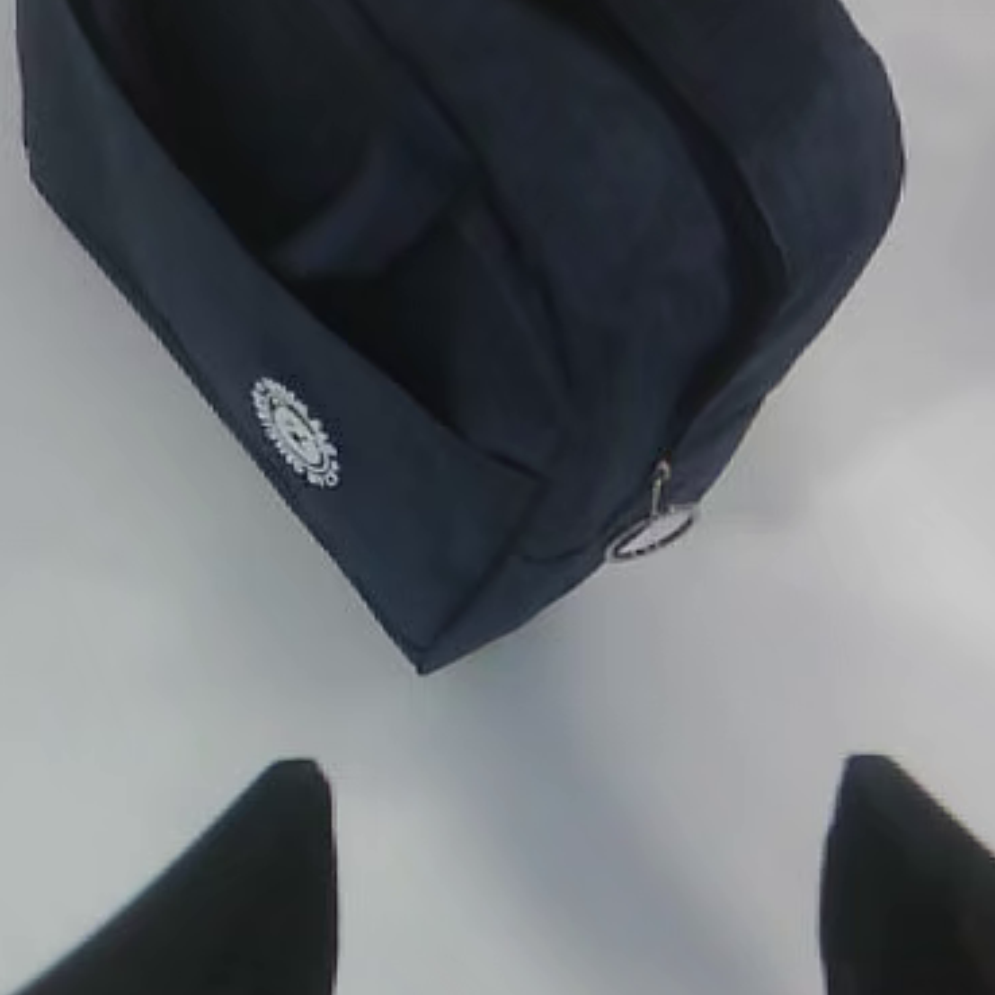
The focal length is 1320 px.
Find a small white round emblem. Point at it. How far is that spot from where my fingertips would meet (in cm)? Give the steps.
Where the fingertips would meet: pixel (583, 853), depth ≈ 12.0 cm
Small white round emblem: pixel (295, 430), depth ≈ 32.3 cm
Forward = object depth - fingertip depth = 32.3 - 12.0 = 20.3 cm
Right of the fingertips ≈ -6.7 cm
Down from the fingertips ≈ -5.0 cm
Distance = sqrt(forward^2 + right^2 + down^2) = sqrt(20.3^2 + (-6.7)^2 + (-5.0)^2) = 22.0 cm
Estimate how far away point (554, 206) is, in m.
0.25
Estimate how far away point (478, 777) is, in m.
0.41
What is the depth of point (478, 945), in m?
0.39
